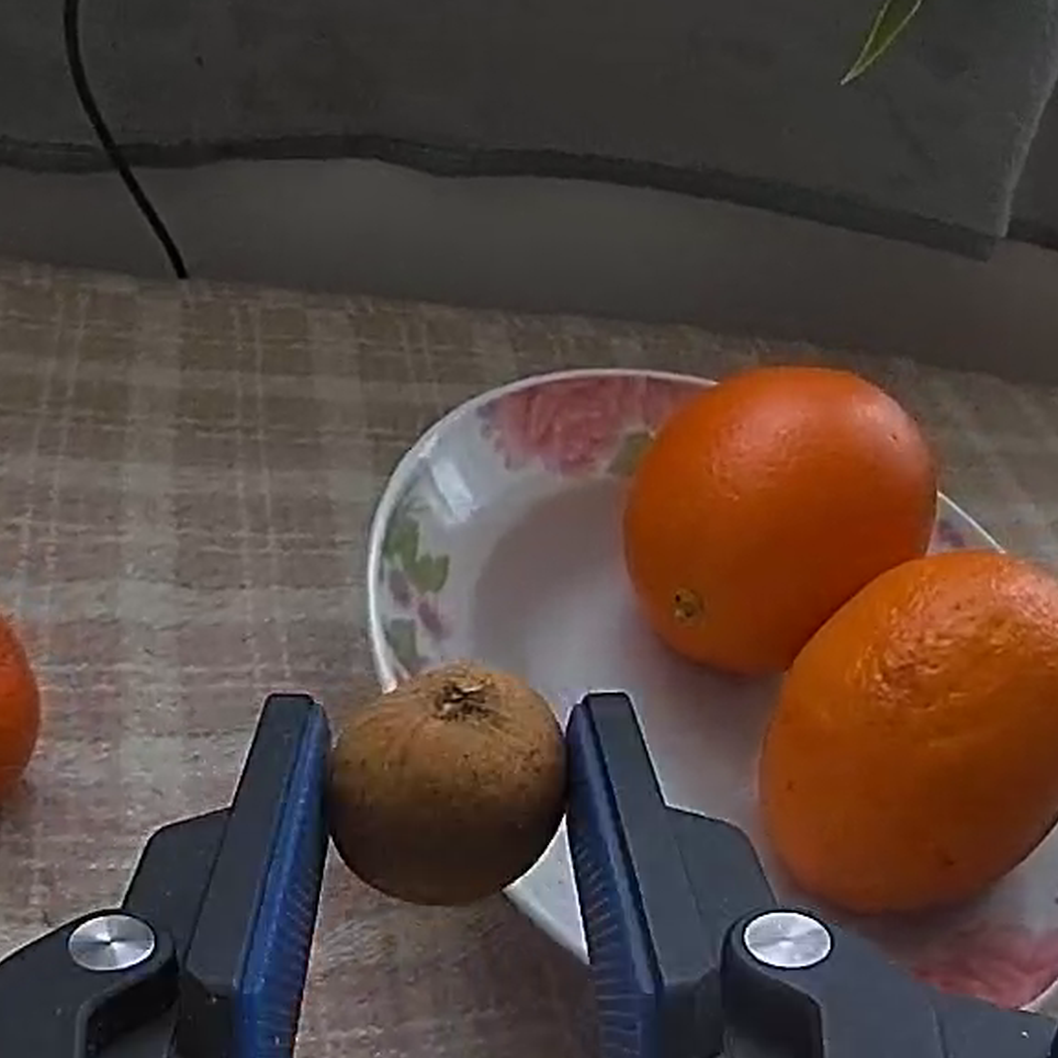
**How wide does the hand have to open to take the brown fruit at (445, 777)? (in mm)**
23mm

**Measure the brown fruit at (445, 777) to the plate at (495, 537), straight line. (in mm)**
135mm

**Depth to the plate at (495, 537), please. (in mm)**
241mm

